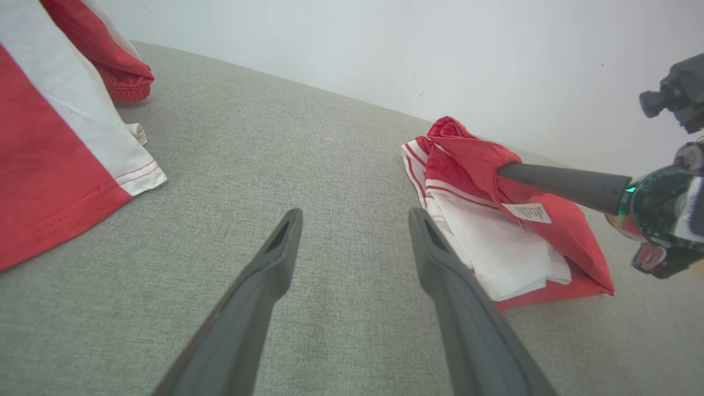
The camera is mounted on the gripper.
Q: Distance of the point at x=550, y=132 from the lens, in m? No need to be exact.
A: 0.69 m
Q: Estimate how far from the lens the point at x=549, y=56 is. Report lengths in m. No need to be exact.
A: 0.57 m
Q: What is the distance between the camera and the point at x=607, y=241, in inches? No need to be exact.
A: 14 in
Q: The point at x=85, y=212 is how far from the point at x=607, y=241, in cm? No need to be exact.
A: 57 cm
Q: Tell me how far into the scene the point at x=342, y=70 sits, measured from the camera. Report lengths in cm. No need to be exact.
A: 57 cm
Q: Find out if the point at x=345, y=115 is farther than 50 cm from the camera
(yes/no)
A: no
